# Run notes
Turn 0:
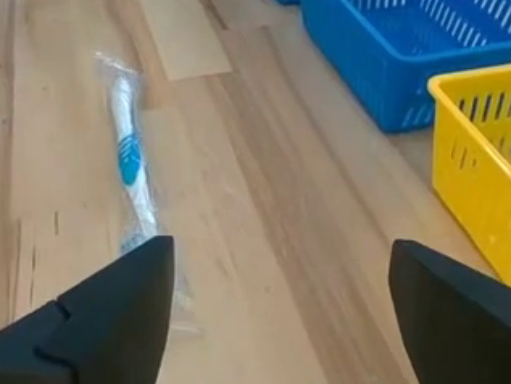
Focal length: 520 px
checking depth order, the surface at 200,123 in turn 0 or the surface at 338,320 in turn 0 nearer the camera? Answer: surface at 338,320 in turn 0
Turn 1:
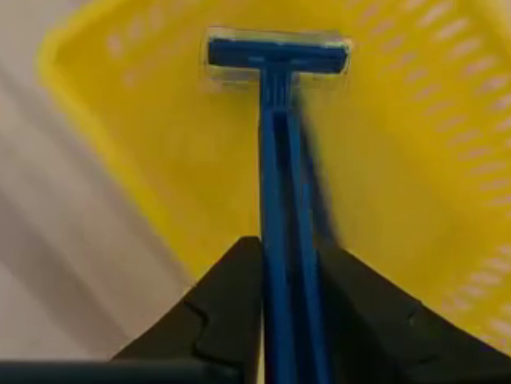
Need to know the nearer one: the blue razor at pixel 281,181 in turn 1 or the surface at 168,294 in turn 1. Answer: blue razor at pixel 281,181 in turn 1
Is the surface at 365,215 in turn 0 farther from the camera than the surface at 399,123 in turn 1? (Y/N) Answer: Y
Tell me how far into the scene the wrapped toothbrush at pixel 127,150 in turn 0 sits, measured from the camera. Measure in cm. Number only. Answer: 26
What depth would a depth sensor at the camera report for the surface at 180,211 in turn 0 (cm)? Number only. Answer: 25
